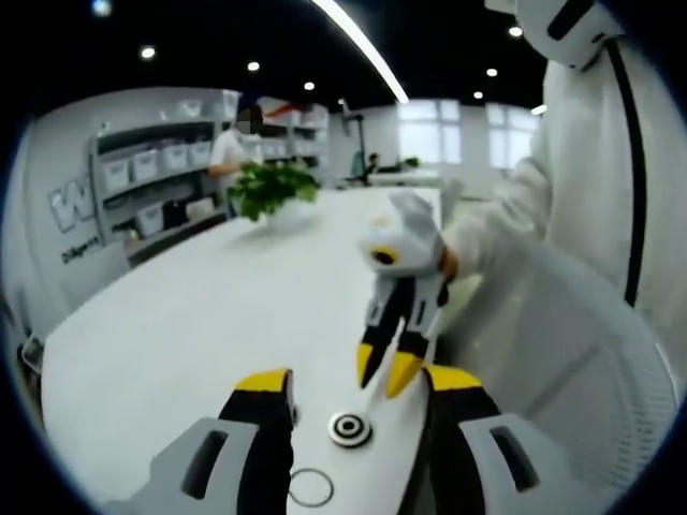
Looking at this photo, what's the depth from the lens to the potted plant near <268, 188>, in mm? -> about 754 mm
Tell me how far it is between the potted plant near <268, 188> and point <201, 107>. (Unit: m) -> about 2.155 m
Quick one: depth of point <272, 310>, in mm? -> about 406 mm
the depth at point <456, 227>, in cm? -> about 27.7 cm
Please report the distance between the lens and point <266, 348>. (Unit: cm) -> about 31.5 cm
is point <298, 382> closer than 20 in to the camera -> yes
